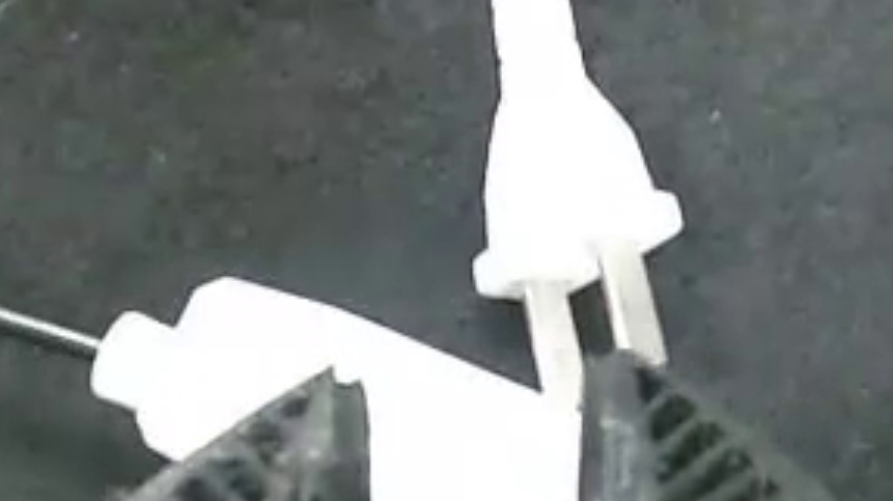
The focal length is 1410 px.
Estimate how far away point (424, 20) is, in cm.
17.6
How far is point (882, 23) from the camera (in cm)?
17.4
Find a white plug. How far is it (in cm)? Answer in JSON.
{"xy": [580, 216], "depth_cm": 15.9}
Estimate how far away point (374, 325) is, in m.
0.156
